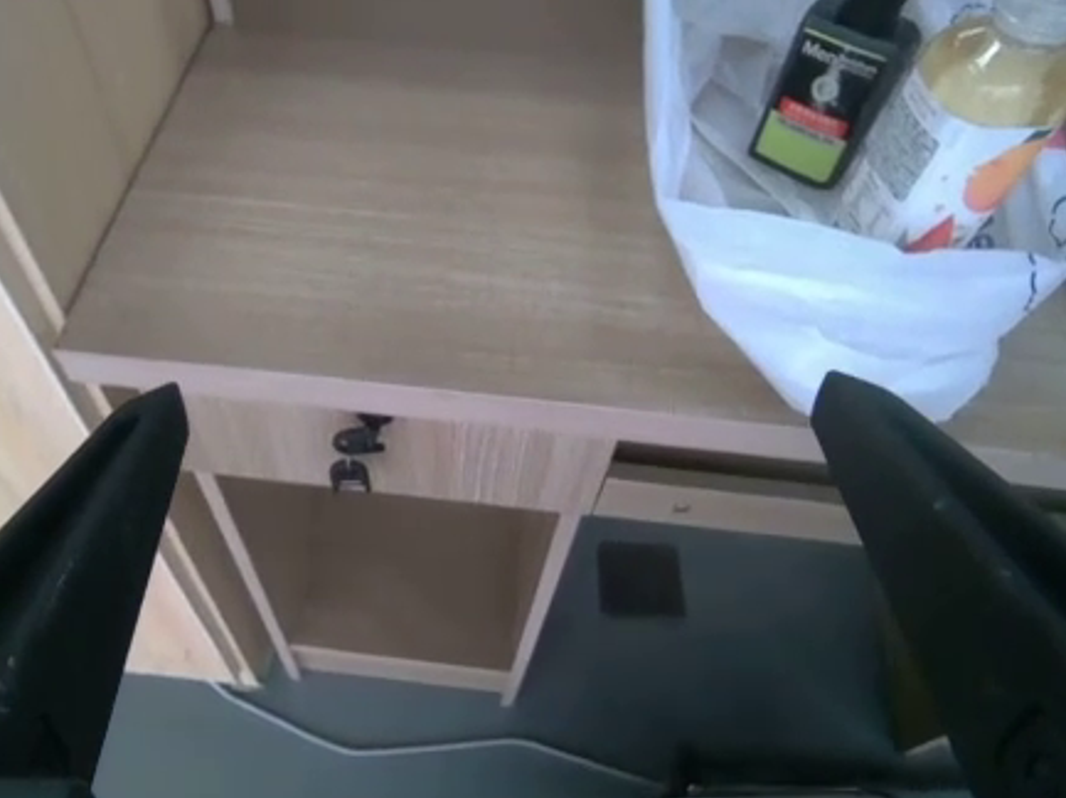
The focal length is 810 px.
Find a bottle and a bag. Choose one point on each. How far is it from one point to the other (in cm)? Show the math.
Bottle: pixel (971, 119), depth ≈ 37.4 cm
Bag: pixel (823, 301), depth ≈ 38.6 cm
Offset across the image ≈ 10.5 cm
Depth offset = 38.6 − 37.4 = 1.2 cm
Total distance = √(offset across the image² + depth offset²) = √(10.5² + 1.2²) = 10.6 cm
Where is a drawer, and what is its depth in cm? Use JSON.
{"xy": [451, 461], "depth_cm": 51.7}
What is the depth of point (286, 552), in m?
0.880
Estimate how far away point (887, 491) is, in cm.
11.1
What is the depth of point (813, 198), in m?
0.519
